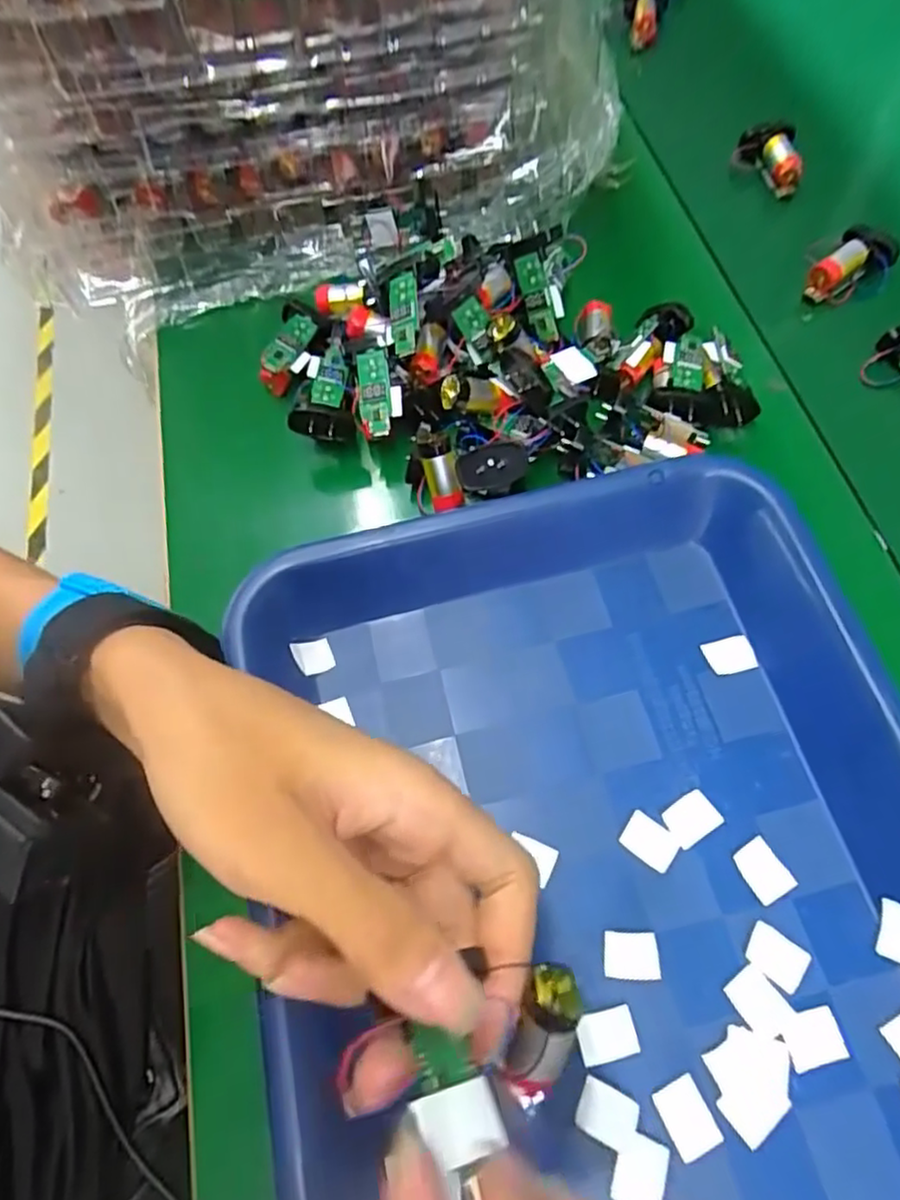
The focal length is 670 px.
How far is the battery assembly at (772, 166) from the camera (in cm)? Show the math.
Edges: (778, 122), (778, 200)
Physical span ≈ 5.0 cm
Apparent span = 200 − 122 = 78 px
Distance from the camera = focal length × physical span ÷ apparent span = 670 × 5.0 ÷ 78 = 42.9 cm
